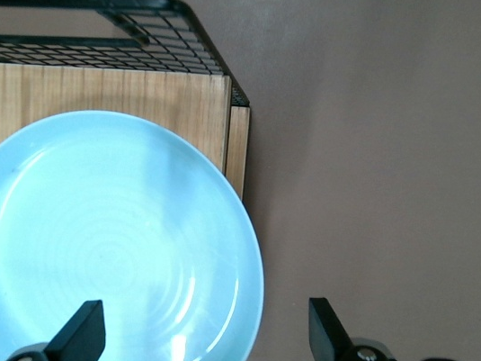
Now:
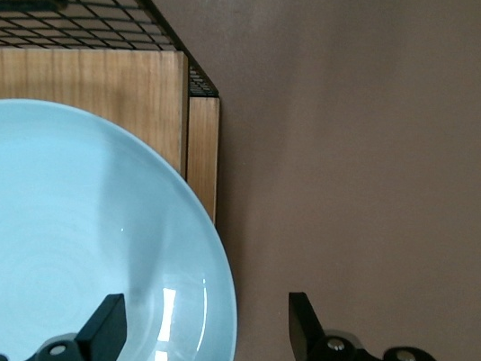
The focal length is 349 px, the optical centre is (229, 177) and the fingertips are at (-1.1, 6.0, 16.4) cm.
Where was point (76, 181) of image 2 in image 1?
[137, 176]
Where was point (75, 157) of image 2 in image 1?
[138, 157]
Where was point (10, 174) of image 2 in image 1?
[84, 168]
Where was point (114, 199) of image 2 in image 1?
[166, 192]
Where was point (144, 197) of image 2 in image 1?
[191, 192]
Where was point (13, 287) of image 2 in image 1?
[81, 259]
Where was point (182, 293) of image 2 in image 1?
[218, 273]
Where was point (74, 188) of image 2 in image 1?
[134, 182]
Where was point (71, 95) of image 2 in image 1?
[136, 107]
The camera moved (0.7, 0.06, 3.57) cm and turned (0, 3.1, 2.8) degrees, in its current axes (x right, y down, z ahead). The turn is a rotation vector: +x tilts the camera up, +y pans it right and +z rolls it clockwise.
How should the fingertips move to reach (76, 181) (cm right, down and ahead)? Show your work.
Same point in image 1: (137, 176)
Lens distortion: small
Corrected for the turn = (137, 176) rotated by (0, -3.1, -2.8) degrees = (117, 181)
Disparity in x = 117 - 76 = 41 px
Pixels from centre = 117 - 229 = -112 px
Depth = (focal length × move right - pixels from centre × move ahead) / disparity = (349 × 0.7 - (-112) × 3.57) / 41 = (244.3 - (-399.84)) / 41 = 644.14 / 41 = 15.7 cm
Right of the camera = (x - centre x) × depth / focal length = (76 - 229) × 15.7 / 349 = -6.9 cm
Down from the camera = (y - centre y) × depth / focal length = (181 - 177) × 15.7 / 349 = 0.2 cm
From the fingertips = (right, down, depth) - fingertips = (-6.9, 0.2, 15.7) - (-1.1, 6.0, 16.4) = (-5.8, -5.8, -0.7) cm
Would the fingertips close on that exact spot? no
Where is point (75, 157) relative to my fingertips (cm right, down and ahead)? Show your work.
Same point in image 1: (138, 157)
Lens distortion: small
Corrected for the turn = (138, 157) rotated by (0, -3.1, -2.8) degrees = (117, 162)
Disparity in x = 117 - 75 = 42 px
Pixels from centre = 117 - 229 = -112 px
Depth = (focal length × move right - pixels from centre × move ahead) / disparity = (349 × 0.7 - (-112) × 3.57) / 42 = (244.3 - (-399.84)) / 42 = 644.14 / 42 = 15.3 cm
Right of the camera = (x - centre x) × depth / focal length = (75 - 229) × 15.3 / 349 = -6.8 cm
Down from the camera = (y - centre y) × depth / focal length = (157 - 177) × 15.3 / 349 = -0.9 cm
From the fingertips = (right, down, depth) - fingertips = (-6.8, -0.9, 15.3) - (-1.1, 6.0, 16.4) = (-5.7, -6.9, -1.1) cm
Would the fingertips close on that exact spot? no
